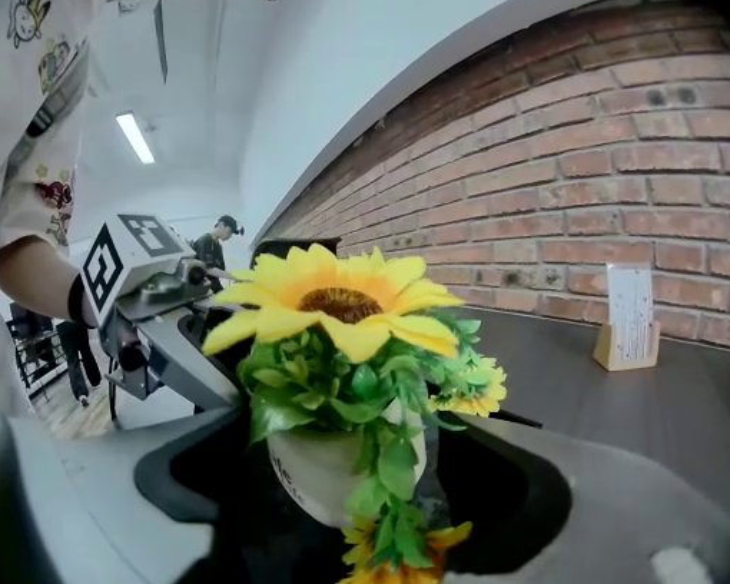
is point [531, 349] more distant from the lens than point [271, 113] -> No
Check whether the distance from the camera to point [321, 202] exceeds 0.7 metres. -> Yes
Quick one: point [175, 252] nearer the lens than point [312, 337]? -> No
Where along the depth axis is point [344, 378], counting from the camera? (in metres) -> 0.063 metres
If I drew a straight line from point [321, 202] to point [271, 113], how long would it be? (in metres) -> 0.955 metres
